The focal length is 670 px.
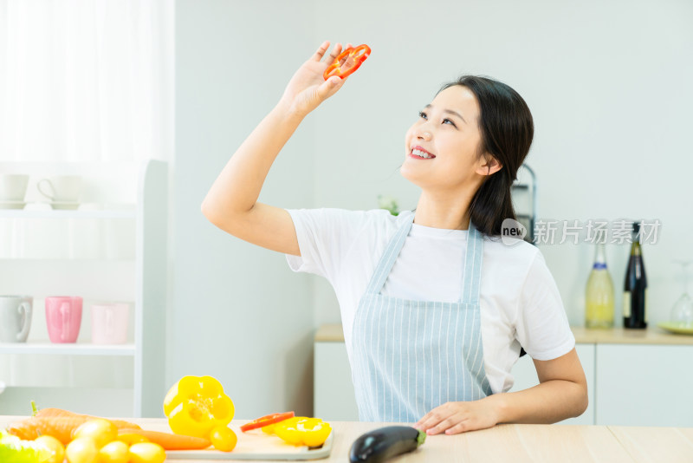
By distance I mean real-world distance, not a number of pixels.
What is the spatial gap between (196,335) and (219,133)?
66cm

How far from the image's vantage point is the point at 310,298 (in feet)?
10.1

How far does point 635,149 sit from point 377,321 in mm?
2133

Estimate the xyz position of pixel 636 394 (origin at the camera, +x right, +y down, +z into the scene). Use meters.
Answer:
(1.14, 0.64, 2.64)

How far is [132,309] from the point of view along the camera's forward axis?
2.15 m

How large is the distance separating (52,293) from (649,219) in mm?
2440

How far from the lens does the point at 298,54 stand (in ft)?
9.26

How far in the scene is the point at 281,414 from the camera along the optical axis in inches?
41.4

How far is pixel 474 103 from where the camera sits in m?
1.46

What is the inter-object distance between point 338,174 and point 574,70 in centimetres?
117

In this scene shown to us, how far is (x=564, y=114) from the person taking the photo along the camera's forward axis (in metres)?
3.03

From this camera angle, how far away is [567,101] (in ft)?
9.95

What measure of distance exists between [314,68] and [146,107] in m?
0.98

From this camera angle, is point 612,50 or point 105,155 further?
point 612,50

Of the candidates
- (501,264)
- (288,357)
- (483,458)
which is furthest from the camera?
(288,357)

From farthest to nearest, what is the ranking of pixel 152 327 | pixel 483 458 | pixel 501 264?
pixel 152 327 > pixel 501 264 > pixel 483 458

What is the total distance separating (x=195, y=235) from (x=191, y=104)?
1.35 ft

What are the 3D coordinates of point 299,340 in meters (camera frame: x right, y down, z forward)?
(-0.20, 0.47, 2.88)

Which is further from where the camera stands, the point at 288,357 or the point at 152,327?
the point at 288,357

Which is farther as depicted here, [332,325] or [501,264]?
[332,325]

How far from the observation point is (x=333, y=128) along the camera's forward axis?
311 cm

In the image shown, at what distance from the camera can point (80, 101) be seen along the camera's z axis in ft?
7.04

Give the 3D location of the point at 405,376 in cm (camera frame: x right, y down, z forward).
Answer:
(12, 29, 134)
